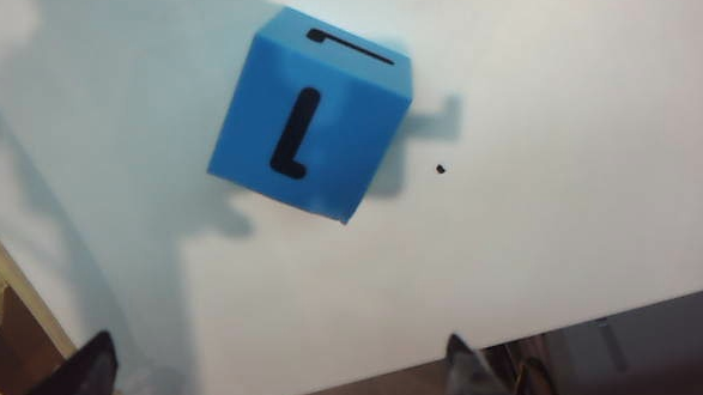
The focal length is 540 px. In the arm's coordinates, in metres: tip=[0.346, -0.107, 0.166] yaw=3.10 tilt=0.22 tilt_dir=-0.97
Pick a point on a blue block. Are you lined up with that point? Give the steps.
Blue block: pixel (323, 96)
Where the gripper would land: (334, 182)
Error right in the picture ≈ -0.003 m
Error up in the picture ≈ 0.028 m
Picture right, in the arm's axes = (cos(yaw), sin(yaw)) = (cos(3.10), sin(3.10)) = (-0.999, 0.042)
Picture up, in the arm's axes = (-sin(yaw), cos(yaw)) = (-0.042, -0.999)
Move = error right × picture right + error up × picture up = -0.003 × (-0.999, 0.042) + 0.028 × (-0.042, -0.999) = (0.002, -0.028) m
New position = tip + move = (0.346, -0.107) + (0.002, -0.028) = (0.348, -0.135) m
Distance to move = √(0.002² + (-0.028)²) = 0.028 m
Lined up (within 0.02 m)? 0.028 ≥ 0.02, so no
